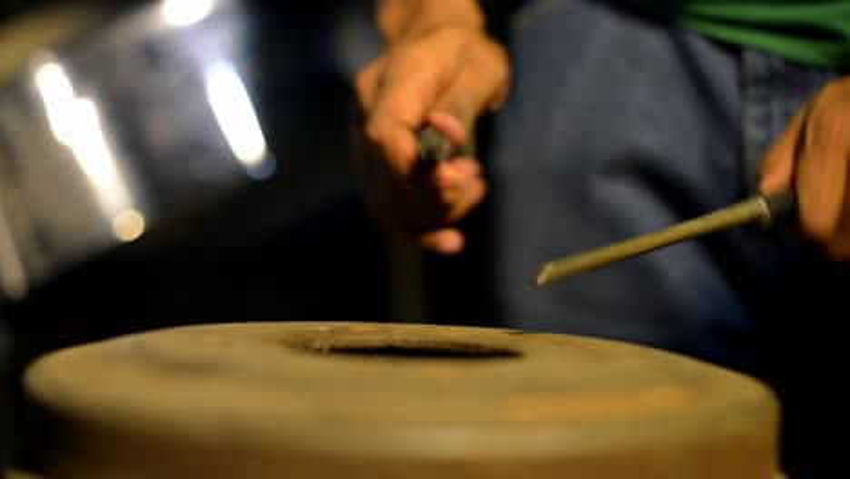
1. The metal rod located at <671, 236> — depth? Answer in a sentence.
The depth is 1.36 m.
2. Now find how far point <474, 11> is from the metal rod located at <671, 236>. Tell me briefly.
About 0.41 m, straight-line.
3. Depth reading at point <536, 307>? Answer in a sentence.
I'd say 1.75 m.
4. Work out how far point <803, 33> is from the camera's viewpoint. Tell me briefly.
1.59 m, roughly.
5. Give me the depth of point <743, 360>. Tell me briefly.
1.68 m.
